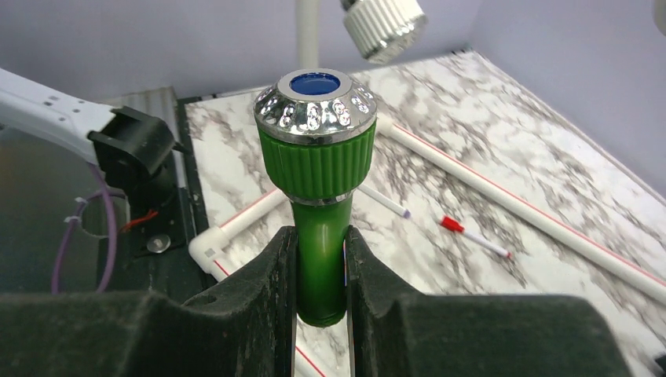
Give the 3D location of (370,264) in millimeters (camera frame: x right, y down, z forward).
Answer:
(10, 21, 99)

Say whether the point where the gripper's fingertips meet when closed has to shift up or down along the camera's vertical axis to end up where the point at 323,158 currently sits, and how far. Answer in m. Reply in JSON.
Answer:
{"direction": "up", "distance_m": 0.028}

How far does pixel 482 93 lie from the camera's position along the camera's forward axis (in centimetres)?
74.0

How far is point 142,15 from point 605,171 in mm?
860

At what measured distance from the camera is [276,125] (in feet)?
0.306

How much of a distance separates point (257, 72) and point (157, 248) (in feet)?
1.454

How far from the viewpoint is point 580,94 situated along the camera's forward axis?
26.18 inches

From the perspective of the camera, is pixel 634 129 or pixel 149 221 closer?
pixel 149 221

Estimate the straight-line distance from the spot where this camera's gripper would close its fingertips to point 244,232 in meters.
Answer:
0.363

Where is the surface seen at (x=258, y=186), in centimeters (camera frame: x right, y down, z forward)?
(-12.2, -0.6, 54.5)

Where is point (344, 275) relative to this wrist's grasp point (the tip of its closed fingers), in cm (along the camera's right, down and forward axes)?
(0.9, 1.3, -1.9)

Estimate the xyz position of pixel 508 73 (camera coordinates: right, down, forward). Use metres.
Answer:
(0.415, -0.280, 0.809)

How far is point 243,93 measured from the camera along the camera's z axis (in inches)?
27.89

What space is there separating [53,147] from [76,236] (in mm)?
211

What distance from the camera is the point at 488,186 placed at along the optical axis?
0.536 meters

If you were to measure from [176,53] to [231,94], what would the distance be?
0.123 meters

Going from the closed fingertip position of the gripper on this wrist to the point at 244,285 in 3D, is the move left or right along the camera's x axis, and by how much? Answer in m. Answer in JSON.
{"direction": "left", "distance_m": 0.017}

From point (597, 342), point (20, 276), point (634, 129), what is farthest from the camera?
point (634, 129)

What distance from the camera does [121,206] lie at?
19.79 inches

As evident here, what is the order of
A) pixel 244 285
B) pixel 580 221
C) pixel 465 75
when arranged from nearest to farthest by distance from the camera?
pixel 244 285
pixel 580 221
pixel 465 75

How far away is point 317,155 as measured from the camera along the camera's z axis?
0.315ft

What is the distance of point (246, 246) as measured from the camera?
18.69 inches

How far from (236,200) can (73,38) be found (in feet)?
1.309

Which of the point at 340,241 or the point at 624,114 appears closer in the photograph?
the point at 340,241

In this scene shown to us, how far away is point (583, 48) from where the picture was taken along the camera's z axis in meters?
0.635

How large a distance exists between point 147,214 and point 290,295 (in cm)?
44.8

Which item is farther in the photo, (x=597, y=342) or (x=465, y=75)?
(x=465, y=75)
